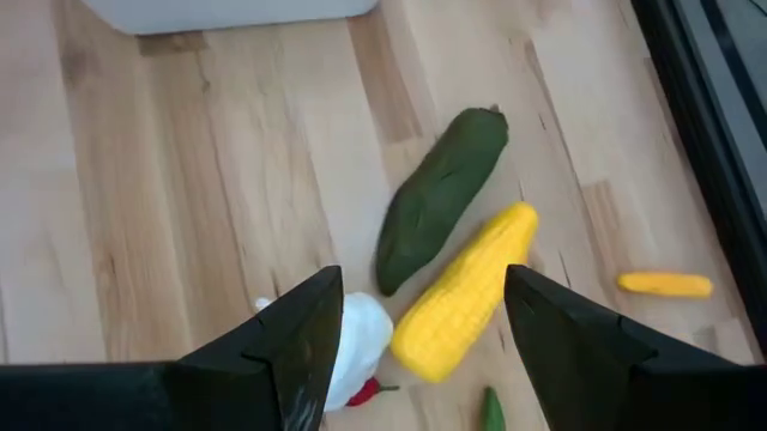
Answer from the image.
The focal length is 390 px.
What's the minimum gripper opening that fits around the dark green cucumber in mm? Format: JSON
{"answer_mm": 39}
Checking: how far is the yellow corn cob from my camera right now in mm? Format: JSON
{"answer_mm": 210}
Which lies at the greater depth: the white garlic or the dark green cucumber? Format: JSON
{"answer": "dark green cucumber"}
